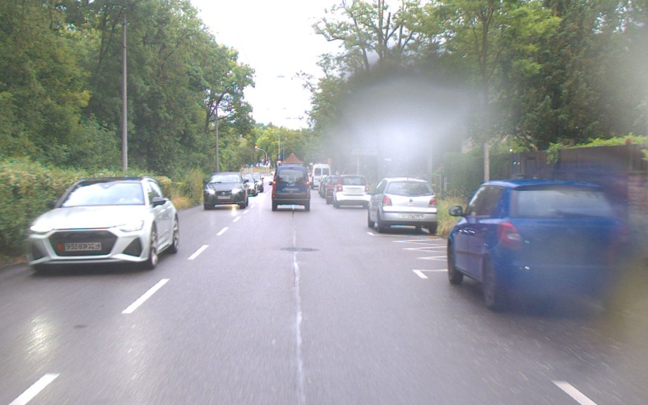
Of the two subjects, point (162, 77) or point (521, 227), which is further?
point (162, 77)

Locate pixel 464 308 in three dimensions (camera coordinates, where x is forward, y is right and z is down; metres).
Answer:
(9.93, 1.64, 1.17)

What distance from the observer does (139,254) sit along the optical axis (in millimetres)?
13813

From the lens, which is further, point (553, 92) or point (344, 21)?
point (344, 21)

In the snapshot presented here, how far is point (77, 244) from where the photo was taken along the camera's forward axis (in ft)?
44.7

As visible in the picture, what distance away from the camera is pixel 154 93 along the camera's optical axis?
203ft

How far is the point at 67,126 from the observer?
45.0 m

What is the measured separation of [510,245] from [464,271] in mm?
2434

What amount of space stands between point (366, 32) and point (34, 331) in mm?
40633

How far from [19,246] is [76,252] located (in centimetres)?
356

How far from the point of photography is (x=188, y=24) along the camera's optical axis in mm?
64645

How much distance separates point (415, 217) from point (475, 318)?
43.9 ft

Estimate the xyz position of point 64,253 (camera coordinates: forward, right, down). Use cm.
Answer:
(1369, -419, 78)

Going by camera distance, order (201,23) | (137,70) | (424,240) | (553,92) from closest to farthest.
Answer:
(424,240) < (553,92) < (137,70) < (201,23)

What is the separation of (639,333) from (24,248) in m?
12.1

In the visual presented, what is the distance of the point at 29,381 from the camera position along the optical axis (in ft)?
20.7

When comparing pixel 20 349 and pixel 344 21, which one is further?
pixel 344 21

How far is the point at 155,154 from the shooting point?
6730 cm

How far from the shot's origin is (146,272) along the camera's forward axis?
1320 cm

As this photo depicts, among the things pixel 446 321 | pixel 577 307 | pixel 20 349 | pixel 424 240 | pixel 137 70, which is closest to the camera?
pixel 20 349

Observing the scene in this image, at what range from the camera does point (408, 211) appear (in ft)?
74.1

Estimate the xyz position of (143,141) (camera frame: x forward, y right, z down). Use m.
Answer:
(62.59, -13.37, -4.29)

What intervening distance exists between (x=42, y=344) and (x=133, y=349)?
0.97 metres
